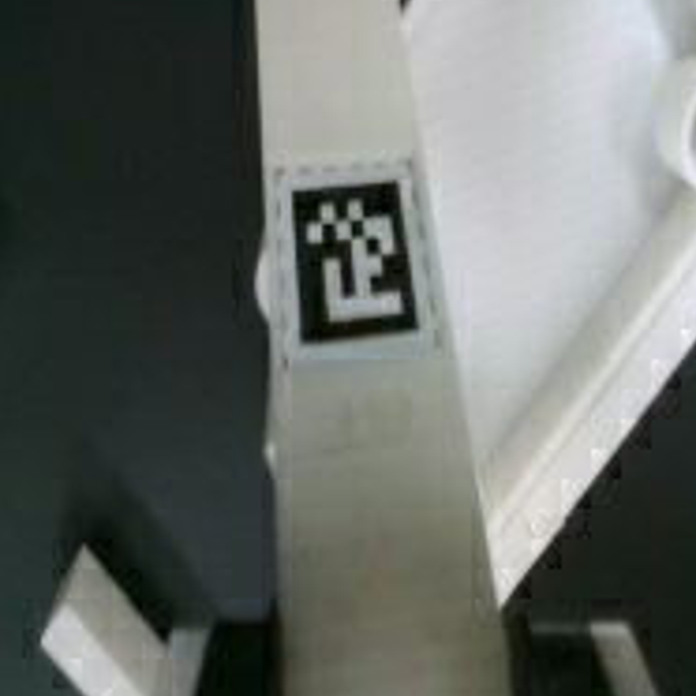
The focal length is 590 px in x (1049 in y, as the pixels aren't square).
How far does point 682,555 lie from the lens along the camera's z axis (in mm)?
373

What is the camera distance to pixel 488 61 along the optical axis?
0.954 ft

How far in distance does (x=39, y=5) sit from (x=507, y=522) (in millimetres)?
273

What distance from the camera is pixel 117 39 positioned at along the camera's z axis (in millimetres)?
279

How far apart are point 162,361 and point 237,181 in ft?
0.228

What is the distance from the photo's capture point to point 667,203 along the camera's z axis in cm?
31.5

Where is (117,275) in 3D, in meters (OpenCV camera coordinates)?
(-0.118, -0.021, 0.305)

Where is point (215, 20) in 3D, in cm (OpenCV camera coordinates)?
(-6.3, -8.7, 28.1)

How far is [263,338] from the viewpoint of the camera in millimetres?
320

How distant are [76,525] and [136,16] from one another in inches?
6.43

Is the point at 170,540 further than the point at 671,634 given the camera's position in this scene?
No

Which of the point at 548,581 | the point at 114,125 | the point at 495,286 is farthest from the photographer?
the point at 548,581

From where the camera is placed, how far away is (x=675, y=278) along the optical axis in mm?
301

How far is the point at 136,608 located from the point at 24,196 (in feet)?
0.475

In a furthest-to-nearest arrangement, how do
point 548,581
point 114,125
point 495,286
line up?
1. point 548,581
2. point 495,286
3. point 114,125

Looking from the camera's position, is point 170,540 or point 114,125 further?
point 170,540

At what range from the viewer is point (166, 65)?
0.283m

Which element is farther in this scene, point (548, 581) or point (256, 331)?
point (548, 581)

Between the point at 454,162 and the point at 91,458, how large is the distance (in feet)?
0.706

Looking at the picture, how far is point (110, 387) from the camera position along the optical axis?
31.8 centimetres

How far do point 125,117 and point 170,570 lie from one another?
0.148 metres

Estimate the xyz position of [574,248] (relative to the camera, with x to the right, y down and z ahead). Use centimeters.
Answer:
(12.2, -3.0, 31.7)

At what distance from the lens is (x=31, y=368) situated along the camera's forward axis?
312 mm
